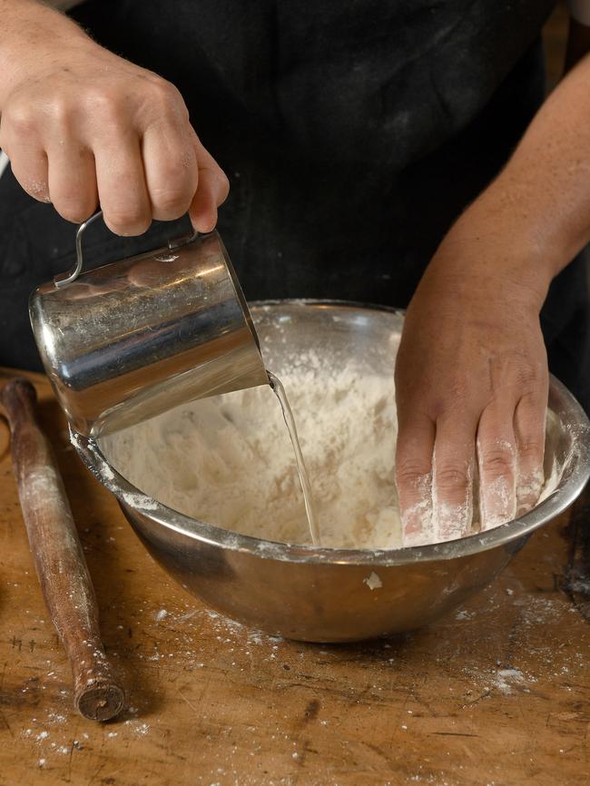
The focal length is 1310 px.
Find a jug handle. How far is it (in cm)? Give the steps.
Location: (79, 256)
Edge pixels: (55, 276), (195, 230)
Apparent size = sqrt((195 - 55)**2 + (276 - 230)**2) = 147 px
Real size ~ 7.3 cm
Distance from the camera = focal length * real size / apparent size = 1310 * 7.3 / 147 = 65.1 cm
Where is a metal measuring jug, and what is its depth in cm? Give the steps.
Location: (145, 334)
Edge pixels: (42, 358), (247, 309)
Apparent size = sqrt((247 - 42)**2 + (358 - 309)**2) = 211 px
Real size ~ 10.5 cm
Distance from the camera = focal length * real size / apparent size = 1310 * 10.5 / 211 = 65.2 cm
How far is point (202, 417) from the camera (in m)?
0.810
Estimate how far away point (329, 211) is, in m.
0.905
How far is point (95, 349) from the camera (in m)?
0.642
